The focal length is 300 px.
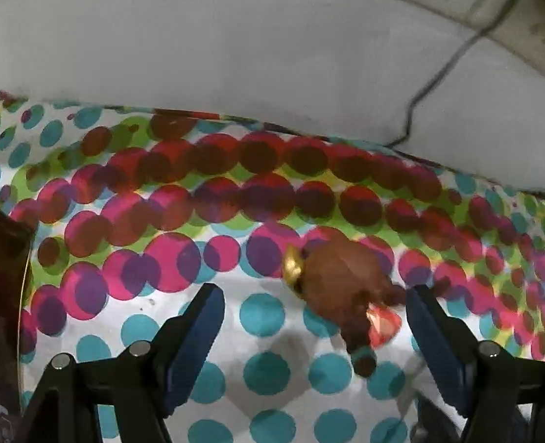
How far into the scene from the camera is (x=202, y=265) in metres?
0.163

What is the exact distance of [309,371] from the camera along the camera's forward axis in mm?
147

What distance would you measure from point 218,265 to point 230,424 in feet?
0.291

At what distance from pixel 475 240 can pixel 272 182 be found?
0.510 ft

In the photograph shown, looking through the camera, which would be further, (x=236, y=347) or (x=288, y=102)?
(x=288, y=102)

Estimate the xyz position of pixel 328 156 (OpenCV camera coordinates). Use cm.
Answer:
(3.7, -4.4, 19.8)

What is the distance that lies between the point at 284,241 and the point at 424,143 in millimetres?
126

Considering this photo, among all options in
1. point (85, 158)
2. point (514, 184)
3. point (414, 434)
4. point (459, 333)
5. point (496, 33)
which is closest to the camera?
point (459, 333)

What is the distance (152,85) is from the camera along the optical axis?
0.588 ft

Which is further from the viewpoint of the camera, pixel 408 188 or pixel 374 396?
pixel 408 188

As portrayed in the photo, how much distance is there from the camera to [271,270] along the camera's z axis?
0.166 metres

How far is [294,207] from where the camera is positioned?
0.182m

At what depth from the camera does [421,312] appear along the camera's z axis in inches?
3.58

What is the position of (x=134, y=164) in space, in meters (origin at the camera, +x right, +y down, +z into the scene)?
(-0.091, -0.035, 0.180)

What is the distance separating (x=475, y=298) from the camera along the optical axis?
0.170 meters

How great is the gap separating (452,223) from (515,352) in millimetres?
117

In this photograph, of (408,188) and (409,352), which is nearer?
(409,352)

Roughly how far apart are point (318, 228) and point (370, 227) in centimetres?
3.5

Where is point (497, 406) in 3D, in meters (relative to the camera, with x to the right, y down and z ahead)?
(0.048, 0.043, 0.043)

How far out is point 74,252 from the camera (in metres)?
0.156

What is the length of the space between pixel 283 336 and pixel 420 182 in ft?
0.474

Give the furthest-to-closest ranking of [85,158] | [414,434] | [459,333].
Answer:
1. [85,158]
2. [414,434]
3. [459,333]

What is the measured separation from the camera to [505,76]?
121 mm
